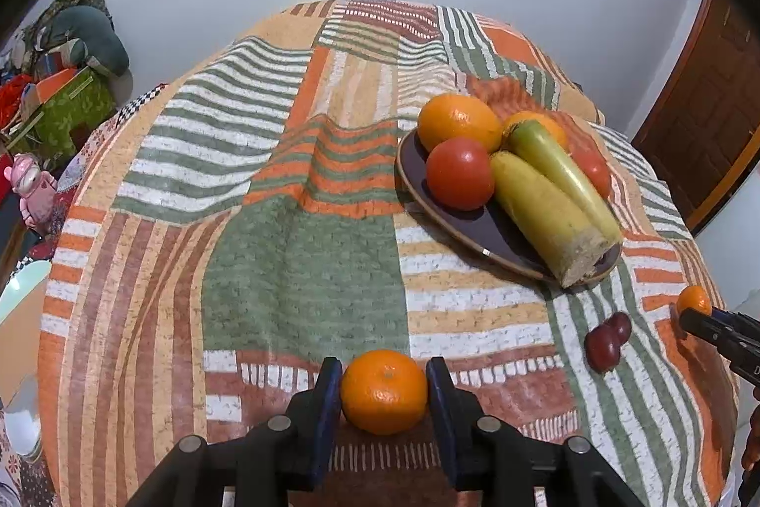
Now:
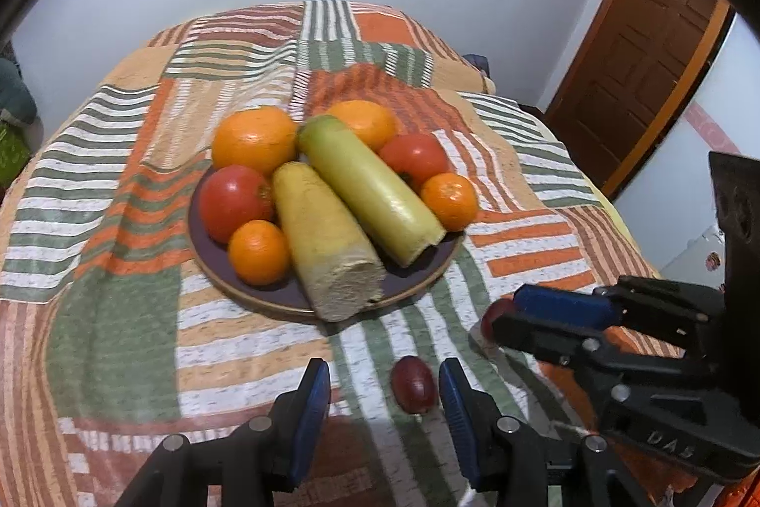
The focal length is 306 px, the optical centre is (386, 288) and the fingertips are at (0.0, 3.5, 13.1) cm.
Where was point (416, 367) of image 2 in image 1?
[609, 336]
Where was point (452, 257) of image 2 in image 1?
[617, 259]
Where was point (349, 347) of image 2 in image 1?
[560, 312]
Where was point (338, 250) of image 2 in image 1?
[589, 229]
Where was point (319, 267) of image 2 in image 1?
[575, 238]
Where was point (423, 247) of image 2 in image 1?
[614, 244]
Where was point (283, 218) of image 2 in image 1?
[519, 194]
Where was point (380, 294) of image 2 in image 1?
[591, 272]
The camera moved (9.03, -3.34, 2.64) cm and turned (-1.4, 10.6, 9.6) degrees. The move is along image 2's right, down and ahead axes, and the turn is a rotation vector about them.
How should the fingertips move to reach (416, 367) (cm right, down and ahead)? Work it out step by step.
Match in image 1: (609, 336)
Lens distortion: too large to triangulate
Estimated depth ≈ 13.5 cm
Right of the camera = (x - centre x) · depth / focal length = (416 - 386) · 13.5 / 306 = 1.3 cm
Down from the camera = (y - centre y) · depth / focal length = (367 - 288) · 13.5 / 306 = 3.5 cm
From the fingertips = (right, down, depth) - fingertips = (1.3, 3.5, 13.5) - (0.0, 3.5, 13.1) = (1.3, 0.0, 0.4) cm
Between the fingers? yes
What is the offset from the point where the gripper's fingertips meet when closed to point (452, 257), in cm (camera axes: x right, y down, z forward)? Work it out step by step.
Match in image 1: (617, 259)
Lens distortion: too large to triangulate
Estimated depth ≈ 17.8 cm
Right of the camera = (x - centre x) · depth / focal length = (452 - 386) · 17.8 / 306 = 3.8 cm
Down from the camera = (y - centre y) · depth / focal length = (257 - 288) · 17.8 / 306 = -1.8 cm
From the fingertips = (right, down, depth) - fingertips = (3.8, -1.8, 17.8) - (0.0, 3.5, 13.1) = (3.8, -5.3, 4.7) cm
Between the fingers? no
